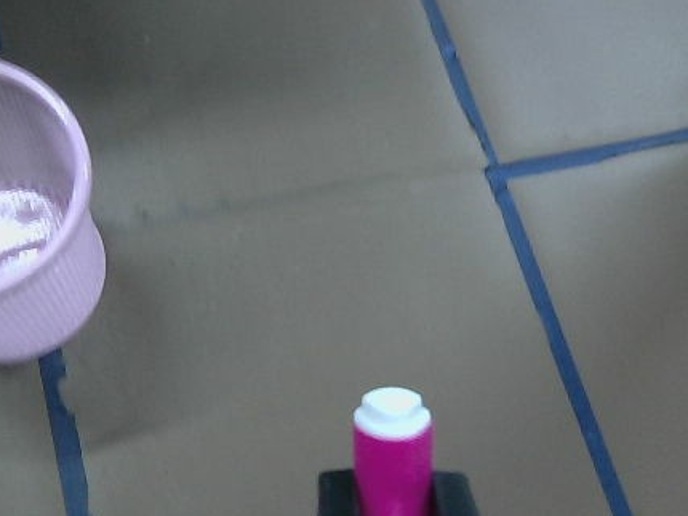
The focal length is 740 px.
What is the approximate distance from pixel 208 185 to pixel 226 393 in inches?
4.06

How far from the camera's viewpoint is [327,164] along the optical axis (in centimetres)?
38.4

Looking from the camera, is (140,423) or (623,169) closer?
(140,423)

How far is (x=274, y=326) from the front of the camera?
0.350 m

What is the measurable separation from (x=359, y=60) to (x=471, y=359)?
17.4 centimetres

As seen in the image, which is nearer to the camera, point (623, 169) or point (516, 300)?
point (516, 300)

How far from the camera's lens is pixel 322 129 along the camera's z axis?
1.279 feet

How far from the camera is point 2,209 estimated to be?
1.100 feet

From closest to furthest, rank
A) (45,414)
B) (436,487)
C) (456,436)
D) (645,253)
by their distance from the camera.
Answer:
(436,487) < (45,414) < (456,436) < (645,253)

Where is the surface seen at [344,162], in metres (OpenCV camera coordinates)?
(0.000, -0.050, 0.386)

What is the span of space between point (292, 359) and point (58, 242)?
0.443 ft

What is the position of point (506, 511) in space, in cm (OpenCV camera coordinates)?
(7.5, 11.7, 34.3)

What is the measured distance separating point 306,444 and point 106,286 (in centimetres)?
11.7

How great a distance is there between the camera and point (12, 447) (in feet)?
1.018

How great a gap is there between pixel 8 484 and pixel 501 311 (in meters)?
0.239

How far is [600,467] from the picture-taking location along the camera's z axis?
359 mm

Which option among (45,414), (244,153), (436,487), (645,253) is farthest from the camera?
(645,253)

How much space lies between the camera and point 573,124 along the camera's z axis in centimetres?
42.4

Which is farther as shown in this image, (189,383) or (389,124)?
(389,124)

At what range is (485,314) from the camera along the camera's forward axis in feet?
1.225

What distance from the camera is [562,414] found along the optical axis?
1.195 feet

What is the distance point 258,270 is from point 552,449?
16.6 cm

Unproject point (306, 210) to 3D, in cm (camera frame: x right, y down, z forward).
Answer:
(-1.9, -2.4, 37.3)
